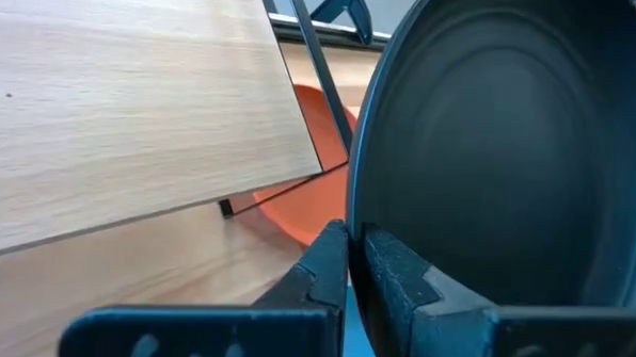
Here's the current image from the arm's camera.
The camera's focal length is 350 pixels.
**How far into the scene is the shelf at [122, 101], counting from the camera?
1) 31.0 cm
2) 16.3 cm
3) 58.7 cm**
2) 16.3 cm

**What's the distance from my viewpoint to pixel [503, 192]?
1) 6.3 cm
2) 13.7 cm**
2) 13.7 cm

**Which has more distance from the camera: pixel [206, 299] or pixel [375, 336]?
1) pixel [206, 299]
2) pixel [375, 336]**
1) pixel [206, 299]

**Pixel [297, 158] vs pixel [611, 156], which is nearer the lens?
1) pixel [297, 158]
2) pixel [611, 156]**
2) pixel [611, 156]

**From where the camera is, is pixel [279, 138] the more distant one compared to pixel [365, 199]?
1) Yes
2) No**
1) Yes

